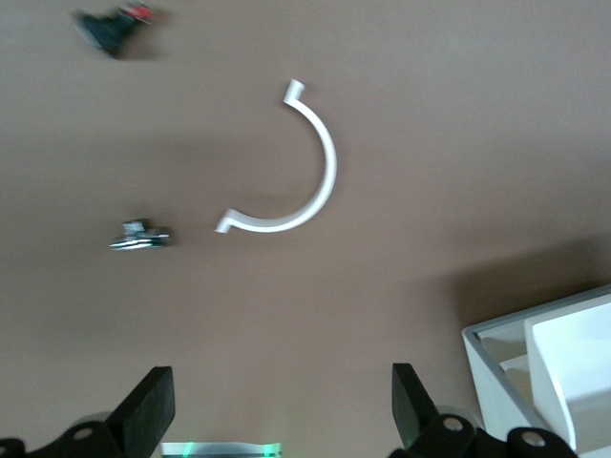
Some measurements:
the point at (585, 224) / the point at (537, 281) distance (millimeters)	93
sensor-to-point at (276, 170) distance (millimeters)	436
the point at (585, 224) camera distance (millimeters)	476
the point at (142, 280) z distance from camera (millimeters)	483
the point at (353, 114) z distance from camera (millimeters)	417
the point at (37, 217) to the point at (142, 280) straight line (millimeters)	144
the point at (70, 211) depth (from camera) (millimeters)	446
